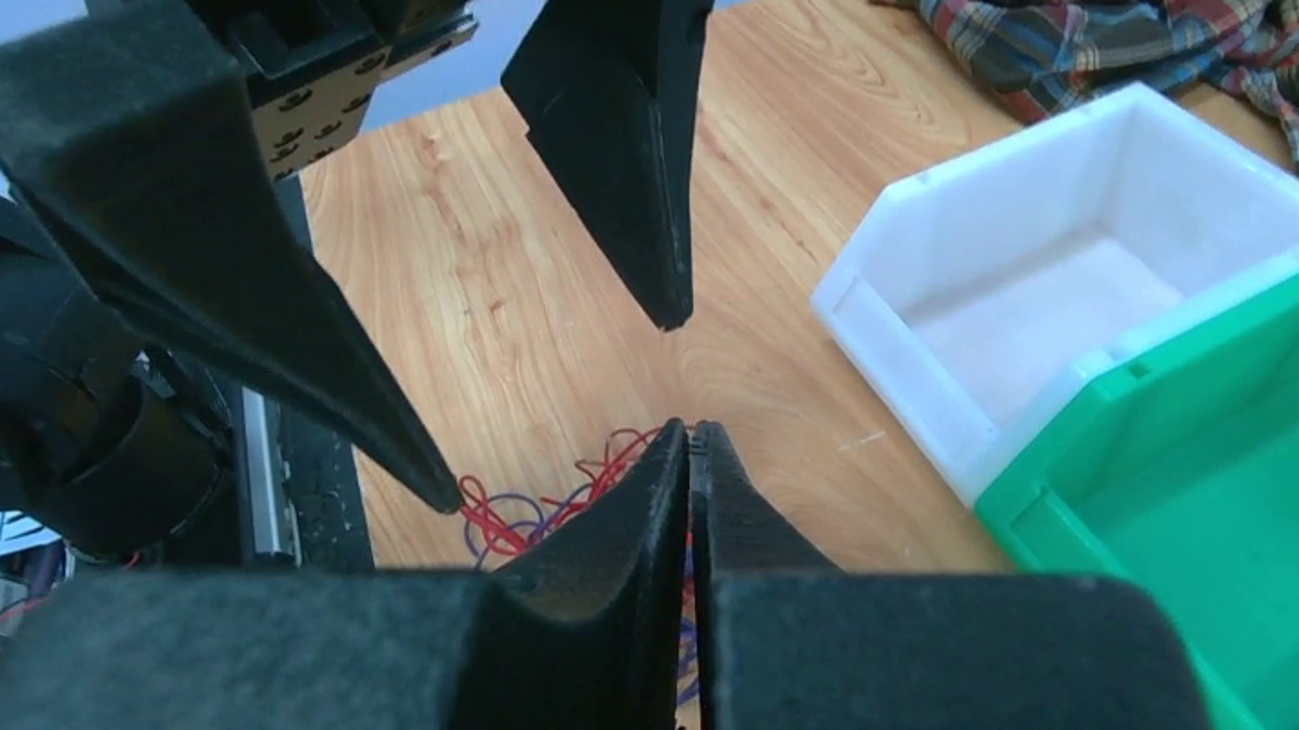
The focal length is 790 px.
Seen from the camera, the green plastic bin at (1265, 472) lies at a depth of 0.315 meters.
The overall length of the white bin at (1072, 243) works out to 0.185 meters.
